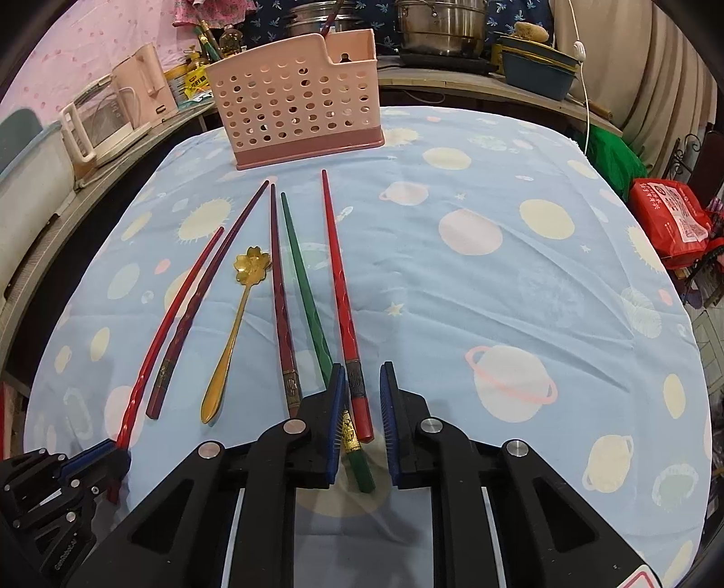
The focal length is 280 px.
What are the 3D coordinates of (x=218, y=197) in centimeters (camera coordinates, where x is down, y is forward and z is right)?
(-11.5, 25.8, -15.7)

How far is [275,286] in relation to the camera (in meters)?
0.172

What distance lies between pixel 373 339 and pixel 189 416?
0.115 metres

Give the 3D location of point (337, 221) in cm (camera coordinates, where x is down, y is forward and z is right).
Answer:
(-6.3, 20.5, -2.0)

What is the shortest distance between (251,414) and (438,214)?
0.184 meters

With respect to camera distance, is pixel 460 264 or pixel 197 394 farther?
pixel 460 264

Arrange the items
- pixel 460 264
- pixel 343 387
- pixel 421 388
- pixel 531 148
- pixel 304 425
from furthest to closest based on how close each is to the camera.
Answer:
pixel 531 148 > pixel 460 264 > pixel 421 388 > pixel 343 387 > pixel 304 425

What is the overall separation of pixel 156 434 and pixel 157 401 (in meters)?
0.021

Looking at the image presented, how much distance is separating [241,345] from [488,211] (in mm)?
201

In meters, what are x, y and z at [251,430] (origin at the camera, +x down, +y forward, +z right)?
(0.063, 0.122, -0.056)

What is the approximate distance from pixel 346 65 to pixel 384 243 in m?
0.200

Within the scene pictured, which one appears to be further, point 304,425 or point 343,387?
point 343,387

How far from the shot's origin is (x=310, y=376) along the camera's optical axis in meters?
0.137

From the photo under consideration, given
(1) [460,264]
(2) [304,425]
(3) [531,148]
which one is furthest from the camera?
(3) [531,148]

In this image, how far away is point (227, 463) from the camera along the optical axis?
0.207ft

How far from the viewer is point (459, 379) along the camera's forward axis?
0.421 ft

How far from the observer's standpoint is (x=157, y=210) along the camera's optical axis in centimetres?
27.4

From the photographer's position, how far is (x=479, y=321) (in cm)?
14.5

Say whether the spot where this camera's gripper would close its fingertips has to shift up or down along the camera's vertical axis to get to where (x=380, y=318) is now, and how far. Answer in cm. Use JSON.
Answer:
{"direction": "up", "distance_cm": 2.9}

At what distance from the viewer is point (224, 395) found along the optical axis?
13.4 cm

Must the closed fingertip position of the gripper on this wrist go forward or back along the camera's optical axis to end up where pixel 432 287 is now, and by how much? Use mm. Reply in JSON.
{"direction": "forward", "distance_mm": 32}

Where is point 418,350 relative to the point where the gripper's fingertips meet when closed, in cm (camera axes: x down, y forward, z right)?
(-1.3, 1.1, 2.6)

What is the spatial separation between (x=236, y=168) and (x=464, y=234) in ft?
0.926

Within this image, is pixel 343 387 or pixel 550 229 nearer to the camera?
pixel 343 387

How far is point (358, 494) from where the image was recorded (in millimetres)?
102

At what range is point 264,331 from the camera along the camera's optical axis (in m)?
0.156

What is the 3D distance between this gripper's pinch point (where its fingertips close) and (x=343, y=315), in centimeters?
4.2
